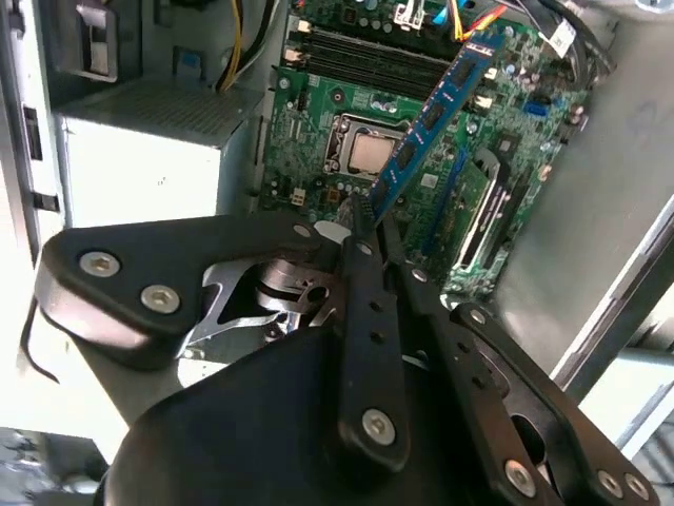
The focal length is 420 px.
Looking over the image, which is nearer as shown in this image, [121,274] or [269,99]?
[121,274]

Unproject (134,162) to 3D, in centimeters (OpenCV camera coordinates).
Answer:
(-10.4, -4.5, 21.4)

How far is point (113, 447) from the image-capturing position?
0.220ft

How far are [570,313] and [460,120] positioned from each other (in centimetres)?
17.3

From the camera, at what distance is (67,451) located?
194.8 cm

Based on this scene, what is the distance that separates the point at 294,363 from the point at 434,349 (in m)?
0.03

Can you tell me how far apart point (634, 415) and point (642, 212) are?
1.259ft

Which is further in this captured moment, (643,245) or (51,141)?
(643,245)

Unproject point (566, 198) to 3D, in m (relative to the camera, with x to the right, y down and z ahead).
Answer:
(0.188, -0.042, 0.339)

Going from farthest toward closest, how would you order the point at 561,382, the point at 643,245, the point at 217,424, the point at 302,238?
the point at 561,382, the point at 643,245, the point at 302,238, the point at 217,424

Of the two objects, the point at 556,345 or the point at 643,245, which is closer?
the point at 643,245

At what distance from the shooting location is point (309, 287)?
11.9 centimetres

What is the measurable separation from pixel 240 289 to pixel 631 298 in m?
0.23

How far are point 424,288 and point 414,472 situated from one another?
61 mm

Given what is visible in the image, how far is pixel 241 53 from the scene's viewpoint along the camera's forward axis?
0.32 metres

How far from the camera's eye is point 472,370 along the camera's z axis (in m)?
0.09

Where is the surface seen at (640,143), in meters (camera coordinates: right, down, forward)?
(0.202, -0.070, 0.273)

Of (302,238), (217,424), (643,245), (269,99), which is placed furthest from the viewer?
(269,99)

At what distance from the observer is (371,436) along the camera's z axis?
2.49 inches

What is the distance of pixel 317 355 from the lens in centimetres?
8.5

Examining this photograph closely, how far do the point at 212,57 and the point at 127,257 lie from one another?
298 mm

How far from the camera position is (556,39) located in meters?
0.24

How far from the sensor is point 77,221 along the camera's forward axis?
230 millimetres
